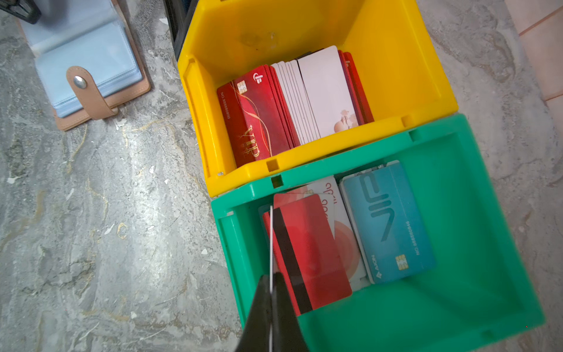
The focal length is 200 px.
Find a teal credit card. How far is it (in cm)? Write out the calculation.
Pixel: (384, 214)
Edge pixels: (355, 233), (419, 212)
Apparent span = √((419 - 355)² + (233 - 212)²) = 67 px
Physical span ≈ 5.7 cm
Distance = focal length × physical span / apparent span = 200 × 5.7 / 67 = 17.0 cm
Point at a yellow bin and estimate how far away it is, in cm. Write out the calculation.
Pixel: (243, 34)
Edge pixels: (189, 104), (423, 23)
Apparent span = √((423 - 189)² + (104 - 23)²) = 248 px
Physical span ≈ 18.1 cm
Distance = focal length × physical span / apparent span = 200 × 18.1 / 248 = 14.6 cm
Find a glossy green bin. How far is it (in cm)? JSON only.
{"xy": [458, 307], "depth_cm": 12.6}
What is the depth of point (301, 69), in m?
0.190
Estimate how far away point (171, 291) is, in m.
0.190
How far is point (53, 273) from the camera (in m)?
0.194
